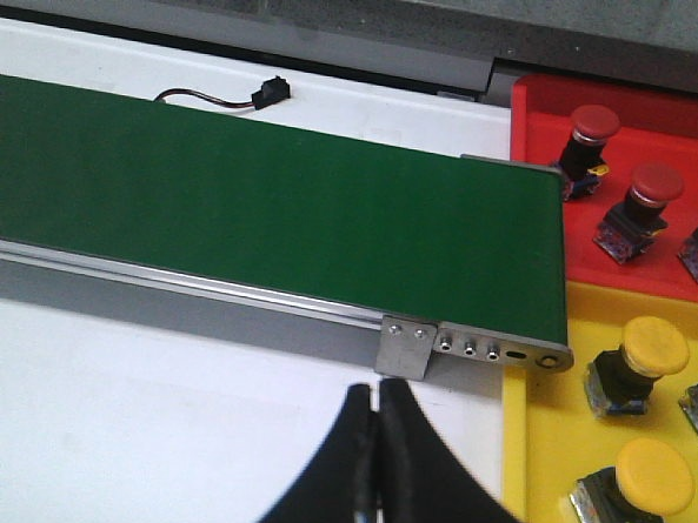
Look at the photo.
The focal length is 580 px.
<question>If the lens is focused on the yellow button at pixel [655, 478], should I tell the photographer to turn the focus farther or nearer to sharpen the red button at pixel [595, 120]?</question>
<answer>Farther</answer>
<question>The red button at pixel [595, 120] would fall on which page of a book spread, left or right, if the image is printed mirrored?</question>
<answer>Left</answer>
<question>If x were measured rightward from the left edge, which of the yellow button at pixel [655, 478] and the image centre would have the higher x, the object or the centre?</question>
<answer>The object</answer>
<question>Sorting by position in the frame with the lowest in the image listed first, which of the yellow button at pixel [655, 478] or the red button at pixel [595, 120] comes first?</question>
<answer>The yellow button</answer>
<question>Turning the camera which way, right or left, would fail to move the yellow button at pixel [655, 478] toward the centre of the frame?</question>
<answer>Left</answer>
